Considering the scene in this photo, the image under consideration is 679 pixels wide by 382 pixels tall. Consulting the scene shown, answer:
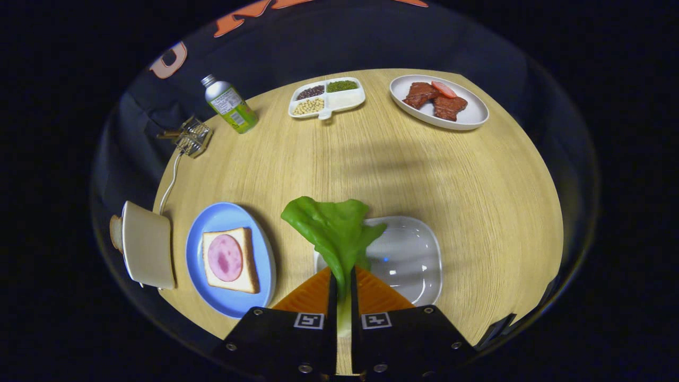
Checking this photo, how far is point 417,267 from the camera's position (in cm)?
16.5

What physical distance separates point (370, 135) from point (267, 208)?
0.206 m

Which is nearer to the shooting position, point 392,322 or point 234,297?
point 392,322

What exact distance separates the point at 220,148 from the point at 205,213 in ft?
0.727

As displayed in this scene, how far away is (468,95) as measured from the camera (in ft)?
0.774

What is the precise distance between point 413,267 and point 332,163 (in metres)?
0.193

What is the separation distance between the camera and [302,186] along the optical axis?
247 mm

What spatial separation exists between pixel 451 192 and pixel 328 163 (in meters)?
0.182

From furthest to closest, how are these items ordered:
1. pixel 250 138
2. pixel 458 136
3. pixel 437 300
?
pixel 250 138
pixel 458 136
pixel 437 300

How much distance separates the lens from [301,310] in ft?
0.244

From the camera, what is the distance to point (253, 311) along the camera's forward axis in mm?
61

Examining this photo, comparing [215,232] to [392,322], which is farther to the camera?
[215,232]

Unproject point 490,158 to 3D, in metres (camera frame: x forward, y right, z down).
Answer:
(0.202, 0.239, -0.073)

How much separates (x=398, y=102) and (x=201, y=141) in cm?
50.5

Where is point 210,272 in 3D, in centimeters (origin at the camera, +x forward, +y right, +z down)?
(18.7, -21.1, 13.5)

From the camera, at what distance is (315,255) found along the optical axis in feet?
0.647

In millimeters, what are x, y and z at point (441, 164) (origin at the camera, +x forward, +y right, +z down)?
(216, 138, -54)

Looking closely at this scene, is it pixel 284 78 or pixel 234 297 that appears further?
pixel 284 78

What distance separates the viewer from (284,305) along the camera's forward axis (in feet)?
0.256

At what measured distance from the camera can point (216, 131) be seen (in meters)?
0.385

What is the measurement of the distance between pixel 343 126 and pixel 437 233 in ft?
0.784

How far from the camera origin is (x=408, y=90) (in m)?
0.274

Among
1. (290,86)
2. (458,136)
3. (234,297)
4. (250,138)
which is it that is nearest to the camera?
(234,297)
